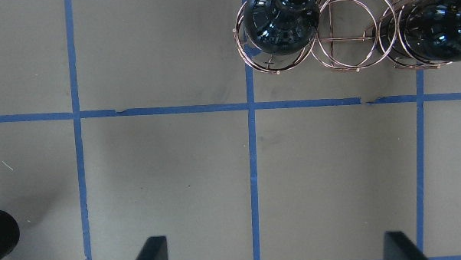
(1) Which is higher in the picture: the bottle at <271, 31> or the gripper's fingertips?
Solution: the bottle at <271, 31>
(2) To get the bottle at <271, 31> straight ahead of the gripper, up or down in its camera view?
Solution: up
